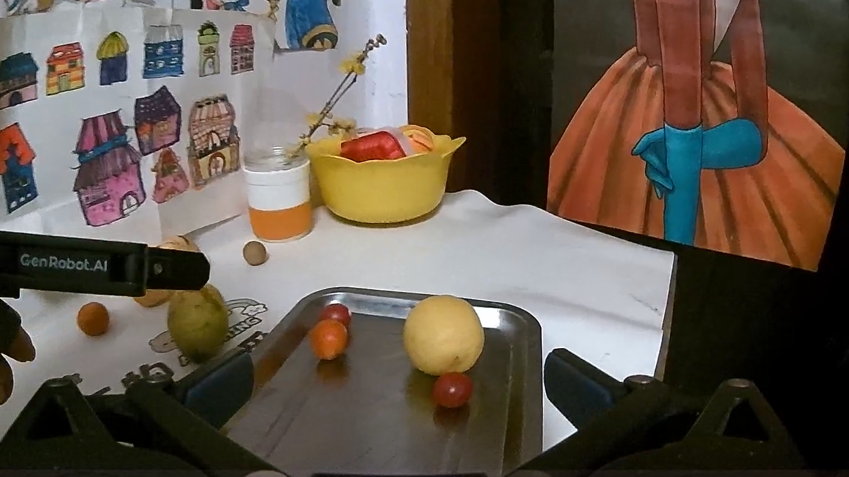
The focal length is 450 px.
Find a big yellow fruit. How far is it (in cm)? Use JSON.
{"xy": [442, 335], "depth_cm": 29.1}
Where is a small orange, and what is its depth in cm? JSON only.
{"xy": [93, 318], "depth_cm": 33.8}
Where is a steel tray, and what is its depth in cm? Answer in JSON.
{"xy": [526, 332], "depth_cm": 34.0}
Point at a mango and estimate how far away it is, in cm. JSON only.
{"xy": [198, 320], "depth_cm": 31.2}
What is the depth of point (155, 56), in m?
0.394
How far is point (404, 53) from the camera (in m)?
0.677
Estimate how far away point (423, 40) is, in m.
0.644
